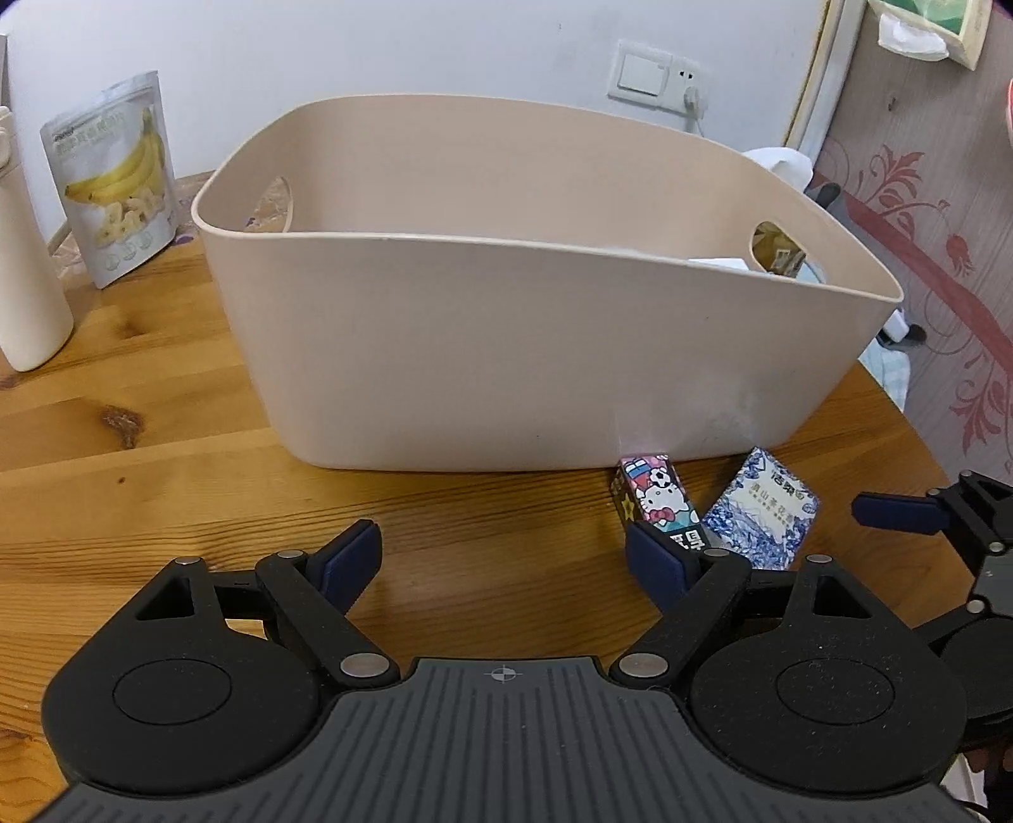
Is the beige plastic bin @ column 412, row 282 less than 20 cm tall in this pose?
yep
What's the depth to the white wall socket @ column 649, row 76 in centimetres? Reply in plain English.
The range from the camera to the white wall socket @ column 649, row 76 is 50.7 cm.
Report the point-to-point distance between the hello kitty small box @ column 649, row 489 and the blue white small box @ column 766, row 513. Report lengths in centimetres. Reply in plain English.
Going straight from the hello kitty small box @ column 649, row 489 to the blue white small box @ column 766, row 513 covers 5.8 cm.
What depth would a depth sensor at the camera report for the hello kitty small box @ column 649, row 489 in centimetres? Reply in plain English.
From the viewpoint of this photo, the hello kitty small box @ column 649, row 489 is 18.7 cm away.
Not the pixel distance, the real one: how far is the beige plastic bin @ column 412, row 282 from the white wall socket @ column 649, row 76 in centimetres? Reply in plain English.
The real-world distance between the beige plastic bin @ column 412, row 282 and the white wall socket @ column 649, row 76 is approximately 62.5 cm.
